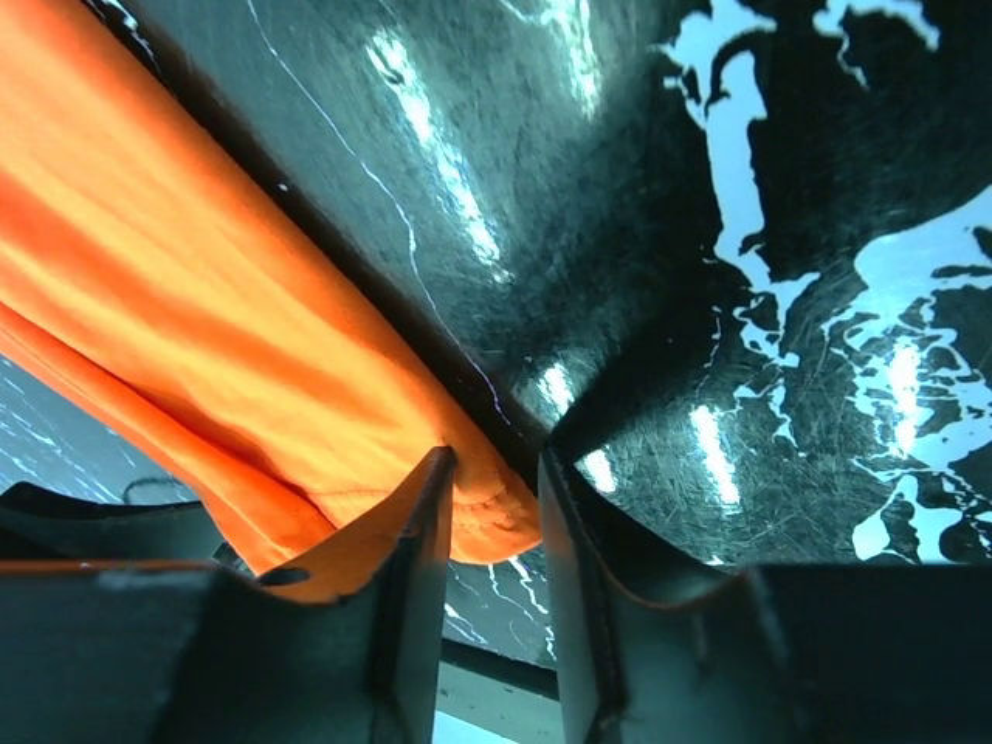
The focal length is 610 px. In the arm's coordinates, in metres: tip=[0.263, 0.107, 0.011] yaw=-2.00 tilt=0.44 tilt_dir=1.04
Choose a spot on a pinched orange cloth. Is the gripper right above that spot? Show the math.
Pinched orange cloth: at (166, 298)
Spot straight below the gripper: (495, 457)
Gap right in the picture ≈ -0.092 m
Gap up in the picture ≈ 0.022 m
Picture right, in the arm's axes = (cos(yaw), sin(yaw)) = (cos(-2.00), sin(-2.00)) = (-0.416, -0.909)
Picture up, in the arm's axes = (-sin(yaw), cos(yaw)) = (0.909, -0.416)
Move = gap right · picture right + gap up · picture up = -0.092 · (-0.416, -0.909) + 0.022 · (0.909, -0.416) = (0.058, 0.074) m
New position = tip + move = (0.263, 0.107) + (0.058, 0.074) = (0.321, 0.181) m
Distance to move = √(0.058² + 0.074²) = 0.094 m
Lined up (within 0.02 m)? 0.094 ≥ 0.02, so no
